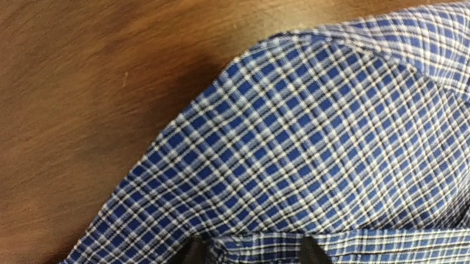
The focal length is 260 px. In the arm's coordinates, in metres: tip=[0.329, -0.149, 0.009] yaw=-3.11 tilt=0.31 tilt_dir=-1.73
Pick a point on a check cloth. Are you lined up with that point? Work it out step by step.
Check cloth: at (340, 133)
Spot straight below the gripper: (251, 248)
Error right in the image ~ 0.030 m
Error up in the image ~ 0.046 m
Image right, in the arm's axes = (cos(yaw), sin(yaw)) = (cos(-3.11), sin(-3.11)) = (-1.000, -0.032)
Image up, in the arm's axes = (-sin(yaw), cos(yaw)) = (0.032, -1.000)
Move = error right * image right + error up * image up = 0.030 * (-1.000, -0.032) + 0.046 * (0.032, -1.000) = (-0.029, -0.047) m
New position = tip + move = (0.329, -0.149) + (-0.029, -0.047) = (0.300, -0.196) m
Distance to move = sqrt((-0.029)**2 + (-0.047)**2) = 0.055 m
Lined up (within 0.02 m)? 0.055 >= 0.02, so no
